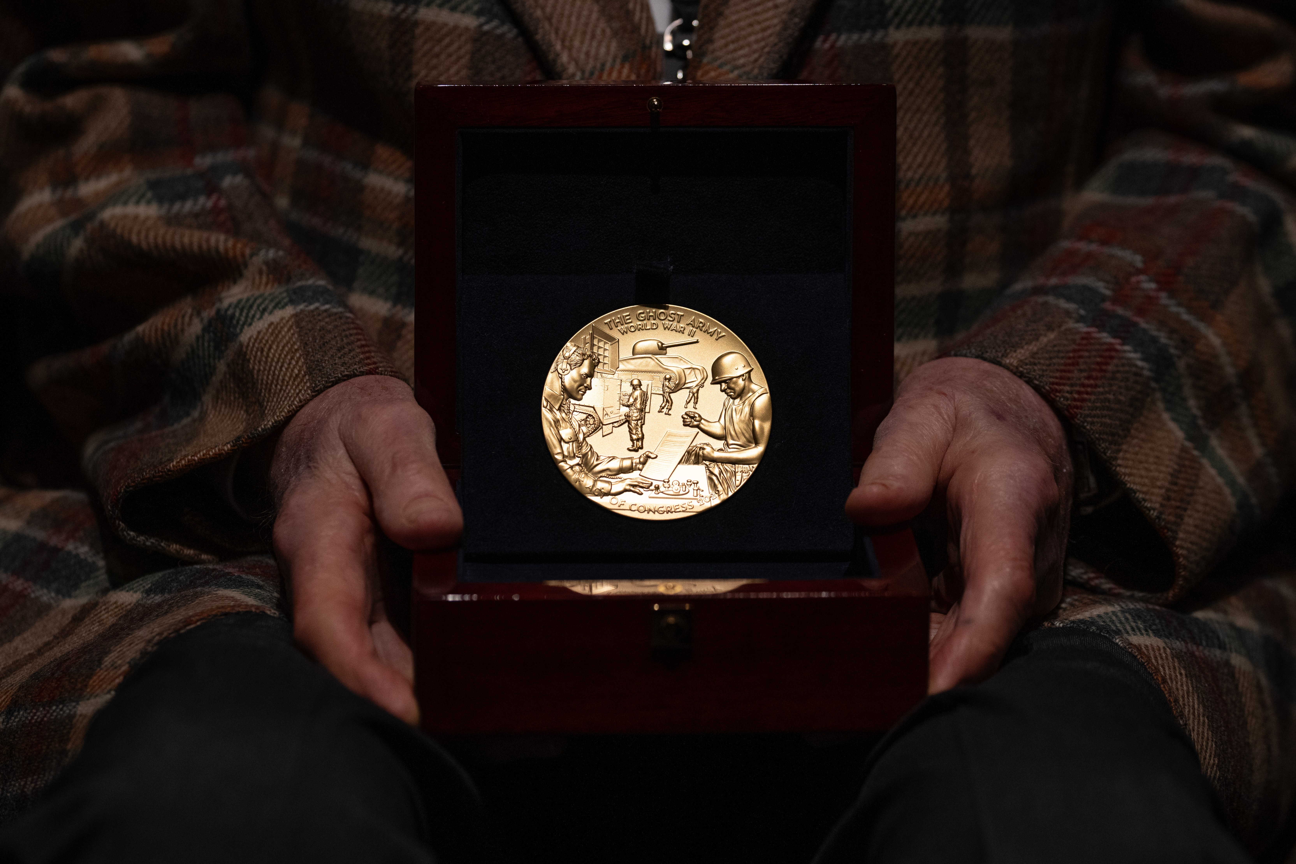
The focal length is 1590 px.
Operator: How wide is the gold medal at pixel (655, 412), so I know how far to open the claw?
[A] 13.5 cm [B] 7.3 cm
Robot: B
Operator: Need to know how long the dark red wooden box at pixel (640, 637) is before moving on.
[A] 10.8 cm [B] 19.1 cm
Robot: B
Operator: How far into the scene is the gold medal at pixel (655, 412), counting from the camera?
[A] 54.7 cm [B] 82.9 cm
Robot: A
